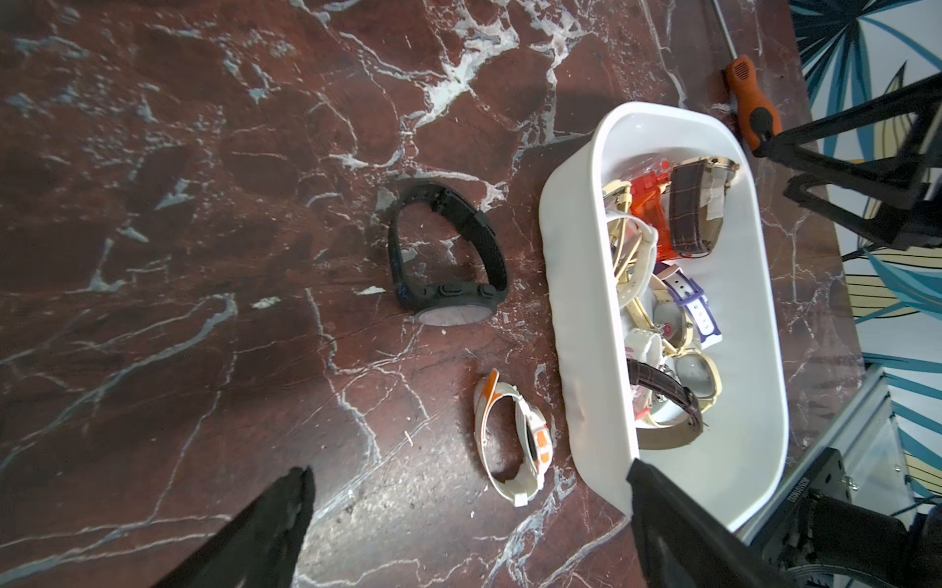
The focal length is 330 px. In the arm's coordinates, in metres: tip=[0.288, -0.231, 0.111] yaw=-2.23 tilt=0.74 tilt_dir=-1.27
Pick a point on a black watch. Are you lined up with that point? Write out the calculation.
Black watch: pixel (453, 303)
Spot straight below the gripper: (389, 410)
Error right in the image ≈ 0.018 m
Error up in the image ≈ 0.052 m
Image right, in the arm's axes = (cos(yaw), sin(yaw)) = (cos(-2.23), sin(-2.23)) = (-0.612, -0.790)
Image up, in the arm's axes = (-sin(yaw), cos(yaw)) = (0.790, -0.612)
Move = error right * image right + error up * image up = 0.018 * (-0.612, -0.790) + 0.052 * (0.790, -0.612) = (0.030, -0.046) m
Goal = tip + move = (0.288, -0.231) + (0.030, -0.046) = (0.318, -0.277) m
Length of the move = sqrt(0.030^2 + (-0.046)^2) = 0.055 m
Lined up (within 0.02 m)? 0.055 >= 0.02, so no
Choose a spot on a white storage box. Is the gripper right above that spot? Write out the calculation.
White storage box: pixel (727, 468)
Spot straight below the gripper: (389, 410)
Error right in the image ≈ 0.240 m
Error up in the image ≈ -0.055 m
Image right, in the arm's axes = (cos(yaw), sin(yaw)) = (cos(-2.23), sin(-2.23)) = (-0.612, -0.790)
Image up, in the arm's axes = (-sin(yaw), cos(yaw)) = (0.790, -0.612)
Move = error right * image right + error up * image up = 0.240 * (-0.612, -0.790) + (-0.055) * (0.790, -0.612) = (-0.190, -0.156) m
Goal = tip + move = (0.288, -0.231) + (-0.190, -0.156) = (0.098, -0.387) m
Length of the move = sqrt((-0.190)^2 + (-0.156)^2) = 0.246 m
Lined up (within 0.02 m)? 0.246 >= 0.02, so no
